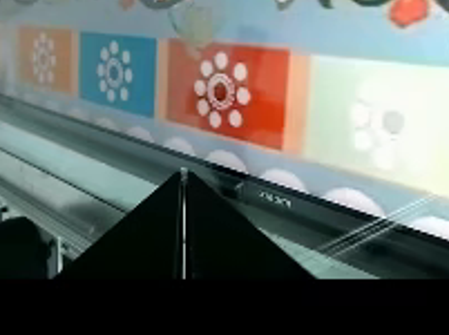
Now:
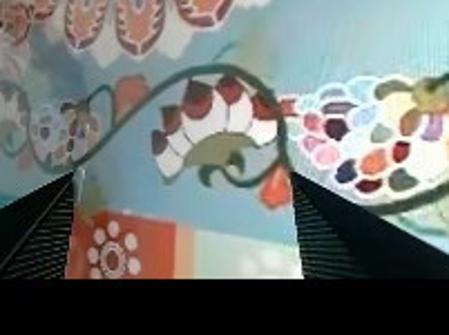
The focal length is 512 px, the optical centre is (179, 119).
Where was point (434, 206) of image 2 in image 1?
out of view
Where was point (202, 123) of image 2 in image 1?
out of view
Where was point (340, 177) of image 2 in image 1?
out of view
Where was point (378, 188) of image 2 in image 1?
out of view
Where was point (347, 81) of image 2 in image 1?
out of view
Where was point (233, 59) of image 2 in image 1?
out of view
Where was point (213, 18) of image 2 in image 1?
out of view
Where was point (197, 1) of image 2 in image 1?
out of view
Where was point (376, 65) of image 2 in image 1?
out of view
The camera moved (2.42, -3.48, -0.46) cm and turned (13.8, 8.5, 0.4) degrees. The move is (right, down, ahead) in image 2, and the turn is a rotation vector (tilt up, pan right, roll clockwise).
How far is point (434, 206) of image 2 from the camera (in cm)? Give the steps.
Same point in image 1: out of view, so can't triangulate
Estimated depth ~ 25.4 cm
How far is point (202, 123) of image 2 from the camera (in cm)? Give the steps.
Same point in image 1: out of view, so can't triangulate
Estimated depth ~ 34.3 cm
